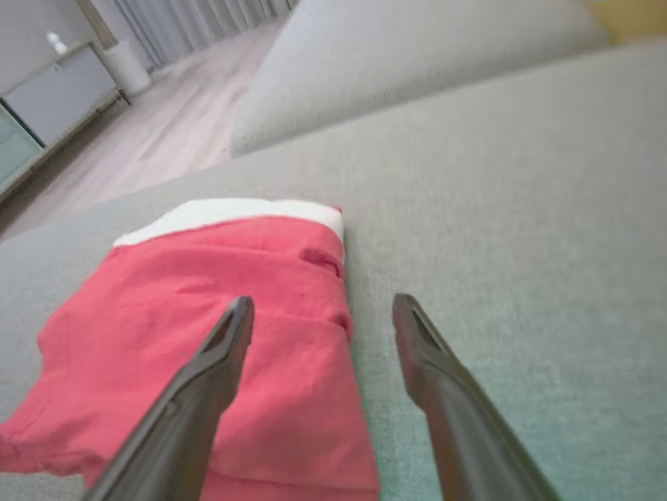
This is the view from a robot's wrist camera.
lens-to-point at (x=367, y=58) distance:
522 mm
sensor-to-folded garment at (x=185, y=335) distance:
138 mm
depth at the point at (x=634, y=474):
106 mm
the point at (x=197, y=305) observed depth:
144 mm
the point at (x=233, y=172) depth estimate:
344 mm
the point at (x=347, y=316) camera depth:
144 mm
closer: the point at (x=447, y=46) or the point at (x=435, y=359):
the point at (x=435, y=359)
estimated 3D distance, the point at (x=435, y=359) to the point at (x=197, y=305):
103 mm
